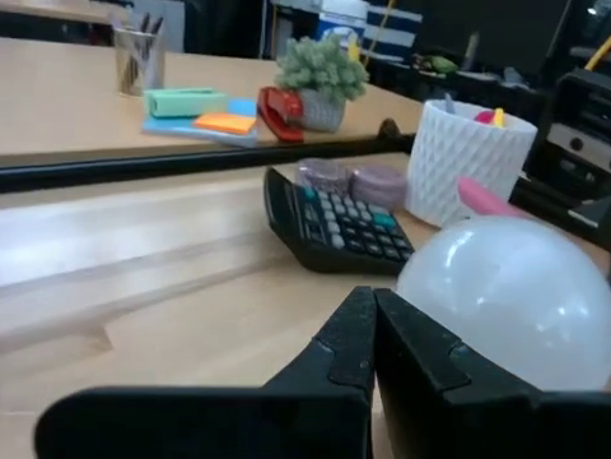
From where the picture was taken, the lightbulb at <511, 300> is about 4.5 inches away.
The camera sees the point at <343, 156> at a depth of 24.6 inches.
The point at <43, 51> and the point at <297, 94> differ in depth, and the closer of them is the point at <297, 94>.
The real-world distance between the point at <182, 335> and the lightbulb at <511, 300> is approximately 8.0 inches.
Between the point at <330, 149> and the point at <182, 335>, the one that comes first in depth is the point at <182, 335>.
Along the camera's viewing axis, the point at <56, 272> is 11.6 inches out.
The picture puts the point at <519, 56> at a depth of 105.1 inches.
